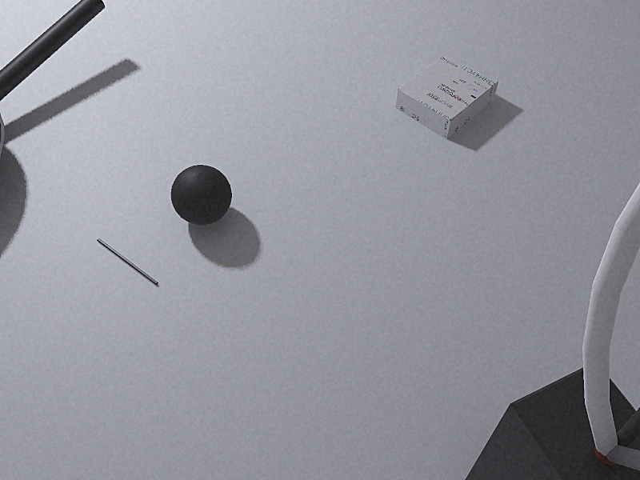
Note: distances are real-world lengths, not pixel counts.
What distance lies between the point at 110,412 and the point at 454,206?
0.367 meters

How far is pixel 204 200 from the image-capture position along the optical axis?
590 mm

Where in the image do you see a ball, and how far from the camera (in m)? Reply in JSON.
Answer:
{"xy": [201, 194], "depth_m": 0.589}

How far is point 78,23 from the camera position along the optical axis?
724mm

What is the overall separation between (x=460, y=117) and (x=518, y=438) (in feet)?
1.340

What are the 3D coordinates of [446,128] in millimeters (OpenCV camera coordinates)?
(134, -118, 692)

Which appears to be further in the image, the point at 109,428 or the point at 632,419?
the point at 109,428

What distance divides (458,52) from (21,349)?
0.579m

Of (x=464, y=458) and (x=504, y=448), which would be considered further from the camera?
(x=464, y=458)

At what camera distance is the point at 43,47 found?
70.6 cm

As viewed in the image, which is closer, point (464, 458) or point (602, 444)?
point (602, 444)

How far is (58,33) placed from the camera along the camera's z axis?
0.712 m

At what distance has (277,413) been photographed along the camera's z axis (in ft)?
1.701

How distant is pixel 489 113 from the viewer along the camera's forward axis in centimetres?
72.7

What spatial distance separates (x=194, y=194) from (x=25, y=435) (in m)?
0.239

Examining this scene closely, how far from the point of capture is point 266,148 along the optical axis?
0.693m

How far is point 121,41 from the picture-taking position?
802 millimetres

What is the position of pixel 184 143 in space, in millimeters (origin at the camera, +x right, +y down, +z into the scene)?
(-145, -103, 697)
